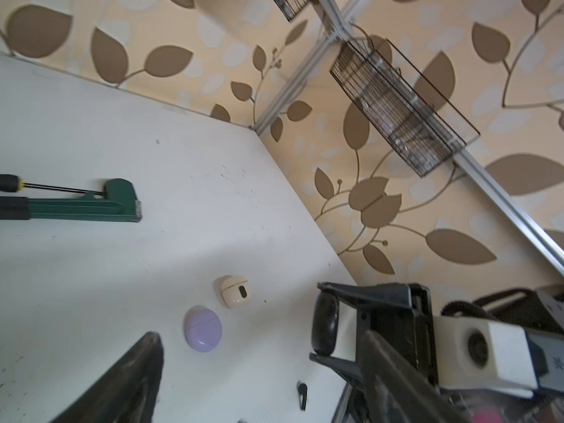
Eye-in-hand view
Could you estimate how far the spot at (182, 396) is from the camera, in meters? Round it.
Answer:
0.25 meters.
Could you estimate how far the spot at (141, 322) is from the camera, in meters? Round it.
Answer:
0.26 meters.
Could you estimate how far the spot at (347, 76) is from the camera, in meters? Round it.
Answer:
0.73 meters.
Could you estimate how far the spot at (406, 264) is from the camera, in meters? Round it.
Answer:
0.73 meters.
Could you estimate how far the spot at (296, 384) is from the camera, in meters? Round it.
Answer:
0.37 meters.
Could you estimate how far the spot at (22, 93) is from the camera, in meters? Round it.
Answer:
0.31 meters.
